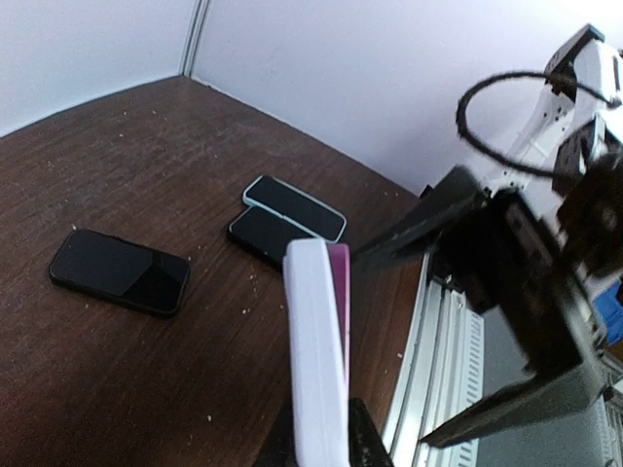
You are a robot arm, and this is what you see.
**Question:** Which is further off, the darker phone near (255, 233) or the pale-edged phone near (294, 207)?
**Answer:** the pale-edged phone

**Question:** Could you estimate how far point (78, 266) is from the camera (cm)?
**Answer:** about 27.3 centimetres

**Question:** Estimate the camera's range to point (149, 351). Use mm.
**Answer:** about 263 millimetres

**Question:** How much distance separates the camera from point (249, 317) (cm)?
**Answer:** about 33.3 centimetres

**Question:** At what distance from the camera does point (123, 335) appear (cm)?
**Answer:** about 26.2 centimetres

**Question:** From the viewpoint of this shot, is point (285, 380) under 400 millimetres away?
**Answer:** yes

